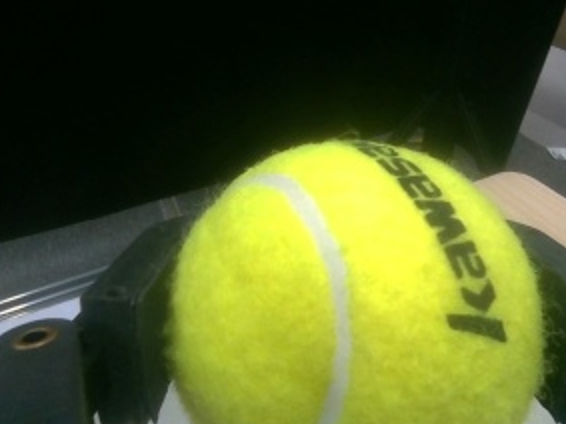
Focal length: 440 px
Question: Find the difference in distance from the camera, point [391, 25] versus the tennis ball at [347, 305]. Tell me briefly.
Answer: Estimated 101.7 cm.

Question: If you measured straight from the tennis ball at [347, 305] to point [391, 25] with a ruler, what would you get? Tell me briefly.
Answer: Straight line: 115.4 cm.

Question: Quick one: depth of point [539, 113]? Tell me briefly.
Answer: Somewhere near 186.9 cm.

Question: How much is the distance from point [255, 361] to point [539, 113]? Tell me briefly.
Answer: Approximately 218.2 cm.

Question: Tell me the distance between point [493, 391] and point [221, 369]. Tell me briefly.
Answer: Approximately 3.9 cm.

